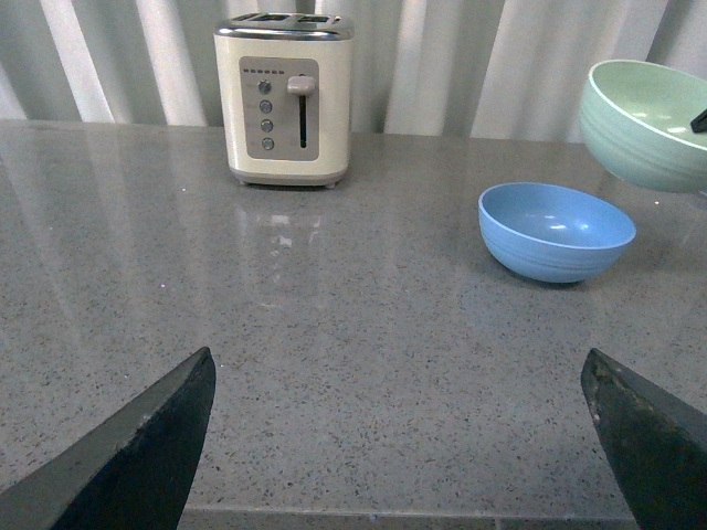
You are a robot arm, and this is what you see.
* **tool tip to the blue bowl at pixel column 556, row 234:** 0.395 meters.
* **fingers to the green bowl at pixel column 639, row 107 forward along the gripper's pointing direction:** 0.358 meters.
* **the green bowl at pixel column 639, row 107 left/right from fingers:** Right: 0.263 meters.
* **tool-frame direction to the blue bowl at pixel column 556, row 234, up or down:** Down.
